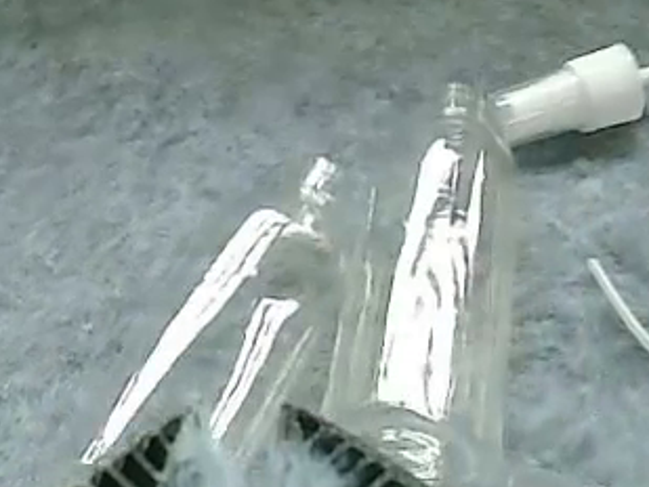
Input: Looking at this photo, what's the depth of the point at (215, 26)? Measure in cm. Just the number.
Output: 34.8
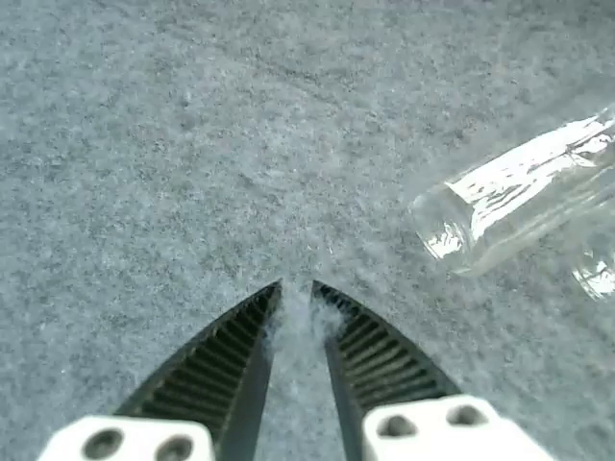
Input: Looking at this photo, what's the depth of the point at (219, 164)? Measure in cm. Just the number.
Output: 19.6
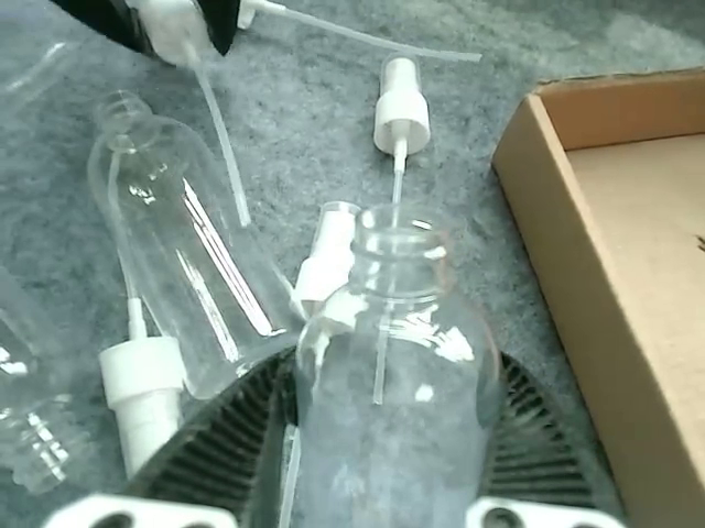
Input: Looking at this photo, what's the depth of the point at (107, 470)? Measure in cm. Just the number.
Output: 15.6
